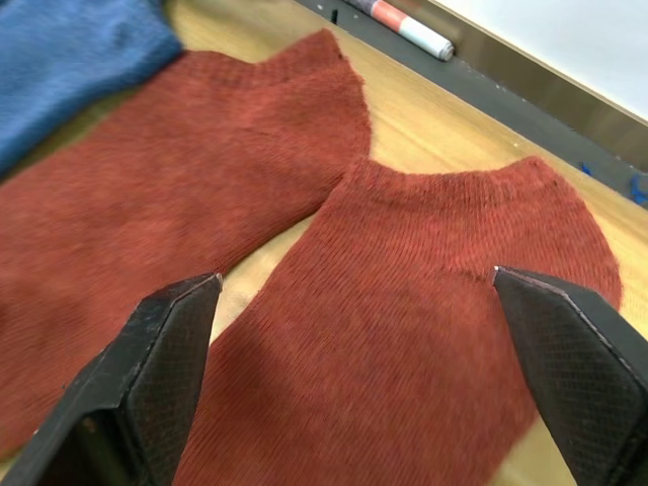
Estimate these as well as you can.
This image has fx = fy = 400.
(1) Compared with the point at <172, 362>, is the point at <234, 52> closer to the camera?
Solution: No
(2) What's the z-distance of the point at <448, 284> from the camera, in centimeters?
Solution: I'd say 11.8 cm.
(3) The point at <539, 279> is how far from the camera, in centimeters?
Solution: Around 8.6 cm.
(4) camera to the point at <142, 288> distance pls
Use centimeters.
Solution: Depth: 11.7 cm.
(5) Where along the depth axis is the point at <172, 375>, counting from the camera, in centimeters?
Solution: It's about 7.0 cm away.
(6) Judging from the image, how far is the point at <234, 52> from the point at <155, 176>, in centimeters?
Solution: ~6.4 cm
